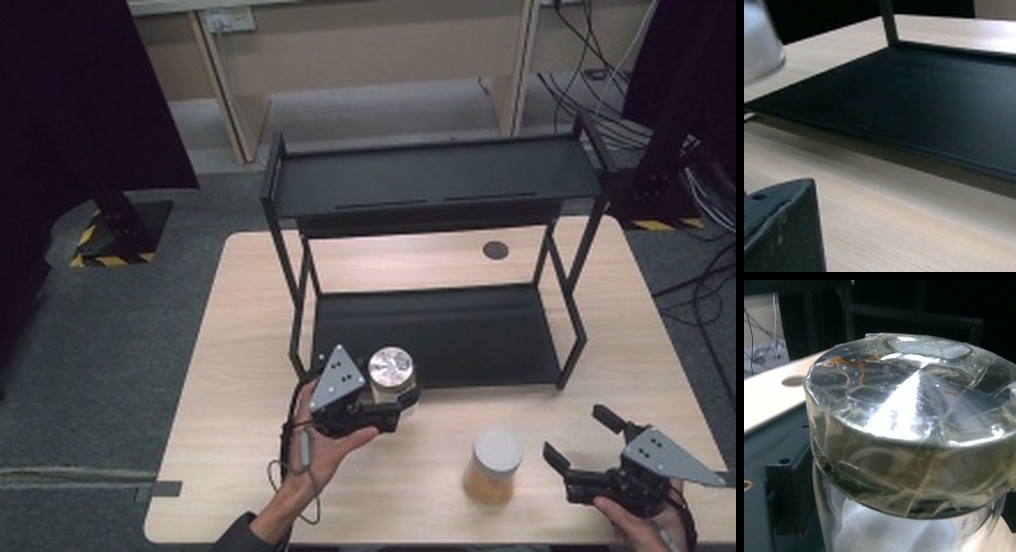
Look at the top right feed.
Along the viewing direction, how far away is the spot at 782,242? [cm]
7.9 centimeters
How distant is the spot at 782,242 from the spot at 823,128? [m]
0.268 meters
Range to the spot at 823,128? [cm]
34.5 centimeters
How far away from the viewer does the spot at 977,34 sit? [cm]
57.8 centimeters
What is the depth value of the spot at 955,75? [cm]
40.3 centimeters
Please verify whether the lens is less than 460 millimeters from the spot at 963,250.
yes
